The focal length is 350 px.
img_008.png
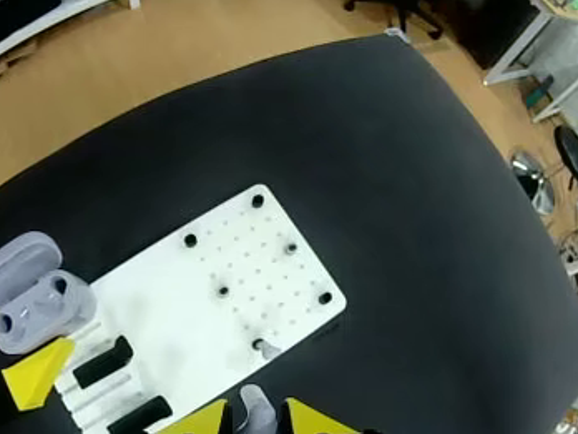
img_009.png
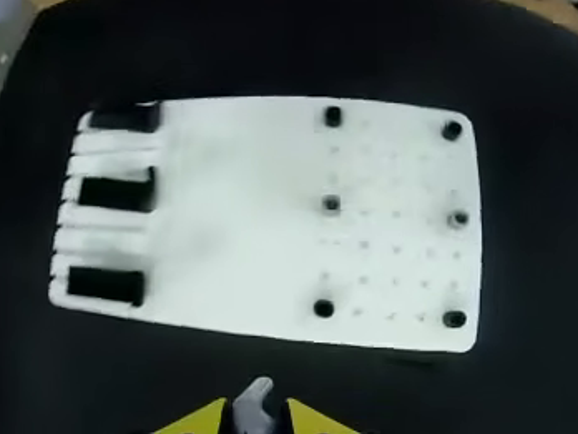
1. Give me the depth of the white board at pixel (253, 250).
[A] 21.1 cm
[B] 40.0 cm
[A] 21.1 cm
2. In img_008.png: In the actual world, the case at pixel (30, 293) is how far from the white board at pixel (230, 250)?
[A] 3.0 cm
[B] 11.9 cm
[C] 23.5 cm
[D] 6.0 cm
[C] 23.5 cm
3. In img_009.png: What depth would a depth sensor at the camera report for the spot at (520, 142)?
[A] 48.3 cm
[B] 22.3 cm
[B] 22.3 cm
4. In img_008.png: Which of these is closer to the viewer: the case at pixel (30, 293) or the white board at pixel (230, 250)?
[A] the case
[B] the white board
[A] the case
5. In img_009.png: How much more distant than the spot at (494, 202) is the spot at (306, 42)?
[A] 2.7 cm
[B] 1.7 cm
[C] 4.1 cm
[C] 4.1 cm
